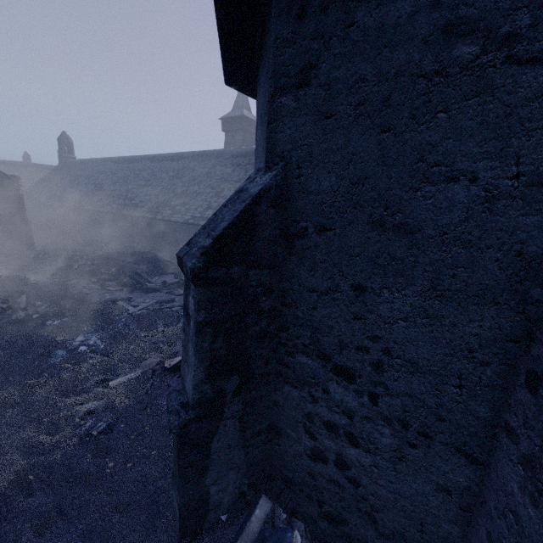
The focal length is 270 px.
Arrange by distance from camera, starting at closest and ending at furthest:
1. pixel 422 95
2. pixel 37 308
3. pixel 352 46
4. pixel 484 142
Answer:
pixel 484 142 → pixel 422 95 → pixel 352 46 → pixel 37 308

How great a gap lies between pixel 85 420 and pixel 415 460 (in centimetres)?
613

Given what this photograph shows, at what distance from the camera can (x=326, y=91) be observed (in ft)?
8.54

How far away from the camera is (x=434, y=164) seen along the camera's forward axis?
2.23 metres

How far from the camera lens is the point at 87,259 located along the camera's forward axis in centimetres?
1736

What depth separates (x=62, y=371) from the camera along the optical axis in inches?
286

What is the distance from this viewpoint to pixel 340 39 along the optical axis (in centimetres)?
245

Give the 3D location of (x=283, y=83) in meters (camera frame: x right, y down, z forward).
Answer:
(0.13, -1.95, 2.82)

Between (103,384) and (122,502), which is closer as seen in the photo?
(122,502)

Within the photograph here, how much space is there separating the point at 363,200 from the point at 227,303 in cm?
174

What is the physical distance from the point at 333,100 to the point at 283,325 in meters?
2.47

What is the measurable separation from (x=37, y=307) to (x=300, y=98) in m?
13.3

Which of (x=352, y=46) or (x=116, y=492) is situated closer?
(x=352, y=46)

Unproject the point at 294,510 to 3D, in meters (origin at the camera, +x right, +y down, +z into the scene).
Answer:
(0.33, 3.41, 3.88)

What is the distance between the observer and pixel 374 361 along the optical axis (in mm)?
2824

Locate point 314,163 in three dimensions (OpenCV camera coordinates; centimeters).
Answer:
(44, -111, 279)

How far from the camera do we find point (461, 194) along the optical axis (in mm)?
2174

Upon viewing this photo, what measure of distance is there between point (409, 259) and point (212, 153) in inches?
1049

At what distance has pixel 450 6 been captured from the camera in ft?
6.58

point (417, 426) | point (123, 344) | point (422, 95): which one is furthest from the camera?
point (123, 344)

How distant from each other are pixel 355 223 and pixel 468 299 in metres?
1.15

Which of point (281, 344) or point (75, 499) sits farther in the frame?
point (75, 499)

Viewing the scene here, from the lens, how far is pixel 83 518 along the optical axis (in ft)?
13.1
